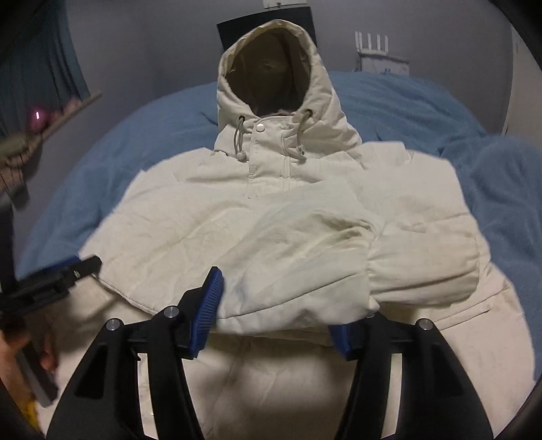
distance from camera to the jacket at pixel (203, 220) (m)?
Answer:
0.227
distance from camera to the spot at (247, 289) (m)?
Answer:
0.104
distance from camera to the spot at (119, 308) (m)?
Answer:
0.178
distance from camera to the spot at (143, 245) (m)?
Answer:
0.208
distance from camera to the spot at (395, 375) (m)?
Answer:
0.103
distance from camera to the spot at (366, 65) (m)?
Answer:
1.036
